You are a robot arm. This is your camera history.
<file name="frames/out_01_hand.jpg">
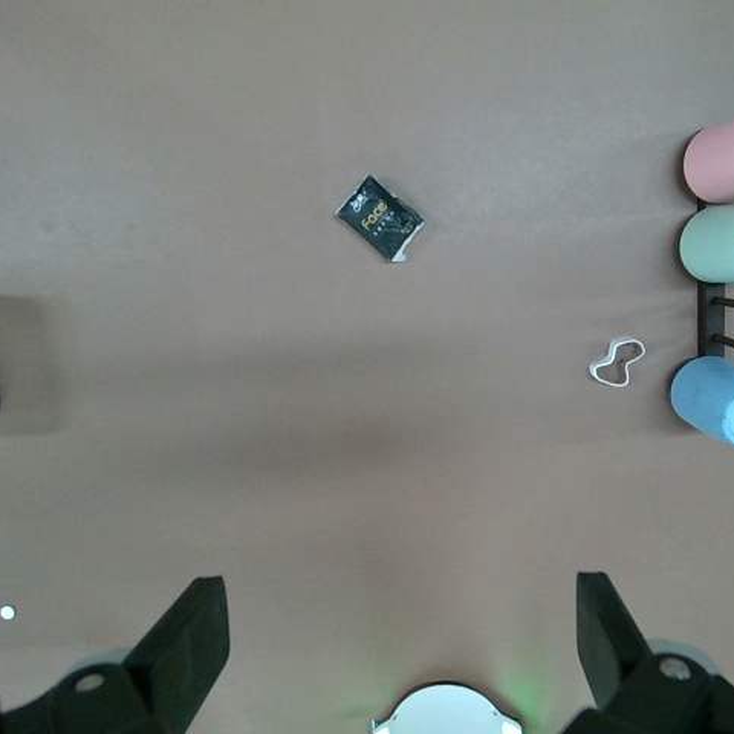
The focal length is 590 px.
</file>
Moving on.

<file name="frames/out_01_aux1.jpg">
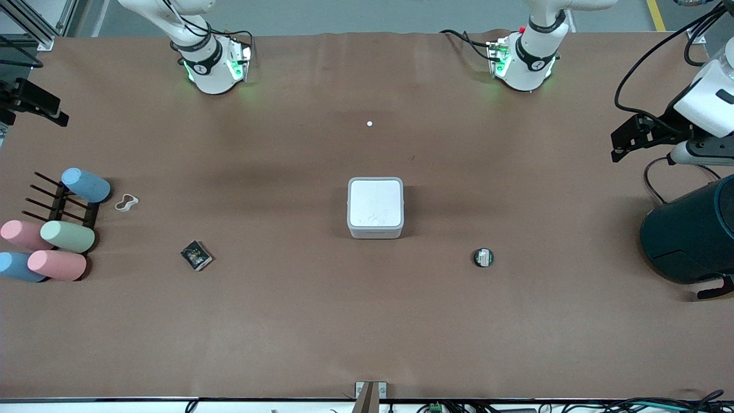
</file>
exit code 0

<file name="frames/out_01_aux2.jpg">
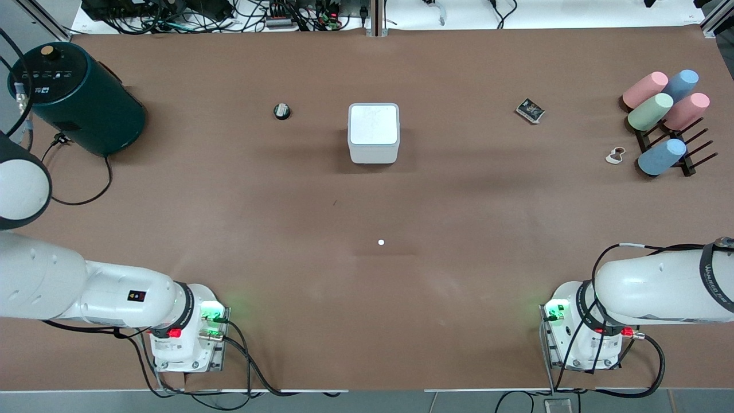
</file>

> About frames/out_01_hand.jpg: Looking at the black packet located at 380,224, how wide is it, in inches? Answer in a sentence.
For the black packet located at 380,224, the width is 3.0 in.
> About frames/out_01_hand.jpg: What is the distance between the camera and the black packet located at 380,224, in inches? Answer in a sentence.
The black packet located at 380,224 appears at a camera distance of 23.8 in.
